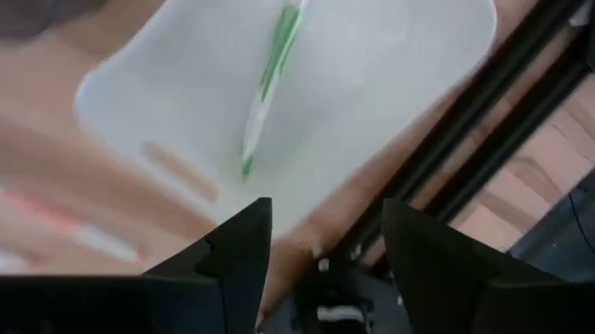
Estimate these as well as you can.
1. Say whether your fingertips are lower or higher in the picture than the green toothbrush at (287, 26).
lower
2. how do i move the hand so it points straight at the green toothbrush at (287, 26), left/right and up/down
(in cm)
left: 2 centimeters, up: 6 centimeters
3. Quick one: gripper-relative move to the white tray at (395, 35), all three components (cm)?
right: 6 centimeters, up: 6 centimeters, forward: 16 centimeters
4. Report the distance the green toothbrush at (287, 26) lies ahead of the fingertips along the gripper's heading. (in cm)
about 14 centimeters
